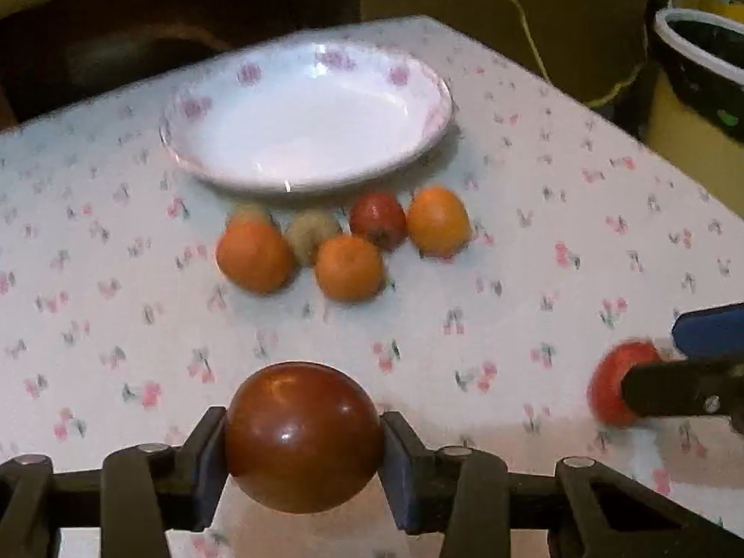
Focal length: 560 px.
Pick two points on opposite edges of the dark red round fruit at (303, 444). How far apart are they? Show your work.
Real size ≈ 3.7 cm
Edges: (303, 361), (303, 513)
Apparent size = 513 − 361 = 152 px
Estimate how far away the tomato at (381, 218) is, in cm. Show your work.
Real size ≈ 2.9 cm
Edges: (354, 204), (407, 232)
Apparent size = √((407 − 354)² + (232 − 204)²) = 60 px
Distance from the camera = focal length × real size ÷ apparent size = 560 × 2.9 ÷ 60 = 27.1 cm
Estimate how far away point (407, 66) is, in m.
0.358
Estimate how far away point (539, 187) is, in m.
0.303
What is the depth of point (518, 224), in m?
0.284
